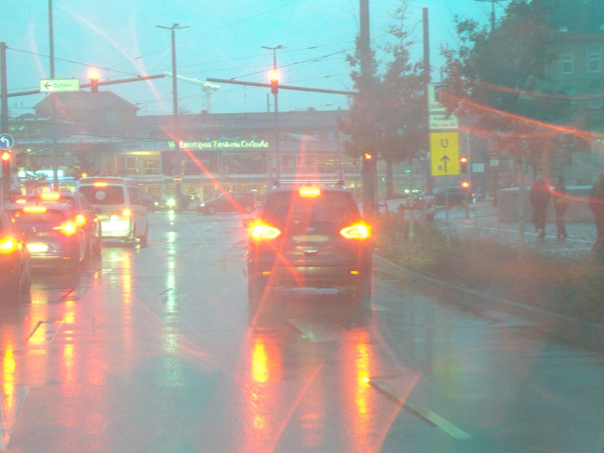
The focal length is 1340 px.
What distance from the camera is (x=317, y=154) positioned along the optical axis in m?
27.0

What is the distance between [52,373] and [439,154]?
27849 millimetres

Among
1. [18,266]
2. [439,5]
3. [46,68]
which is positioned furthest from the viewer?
[46,68]

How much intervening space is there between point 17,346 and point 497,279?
25.4 feet

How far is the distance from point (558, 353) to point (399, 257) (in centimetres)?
364

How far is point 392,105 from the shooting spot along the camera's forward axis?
88.3 ft

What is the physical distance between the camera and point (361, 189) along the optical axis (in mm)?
27031

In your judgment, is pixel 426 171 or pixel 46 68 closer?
pixel 426 171

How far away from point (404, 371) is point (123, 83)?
26984 millimetres

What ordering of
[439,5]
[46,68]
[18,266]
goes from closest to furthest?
1. [18,266]
2. [439,5]
3. [46,68]

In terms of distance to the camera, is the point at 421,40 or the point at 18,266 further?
the point at 421,40

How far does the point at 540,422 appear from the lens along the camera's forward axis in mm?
26445

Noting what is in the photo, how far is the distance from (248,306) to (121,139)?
109 feet

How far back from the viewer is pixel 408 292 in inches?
1062

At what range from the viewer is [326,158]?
26.9m

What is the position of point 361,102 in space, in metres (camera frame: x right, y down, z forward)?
(1.19, -2.47, 26.91)

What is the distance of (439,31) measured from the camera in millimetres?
26654

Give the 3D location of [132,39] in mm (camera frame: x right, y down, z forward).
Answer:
(-6422, -7043, 50955)

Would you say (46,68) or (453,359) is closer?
(453,359)

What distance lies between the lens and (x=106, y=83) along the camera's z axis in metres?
51.0

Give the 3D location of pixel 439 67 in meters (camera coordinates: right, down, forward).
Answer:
(2.74, -3.14, 26.73)

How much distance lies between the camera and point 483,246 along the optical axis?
26832 mm

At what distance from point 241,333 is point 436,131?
9.23 metres
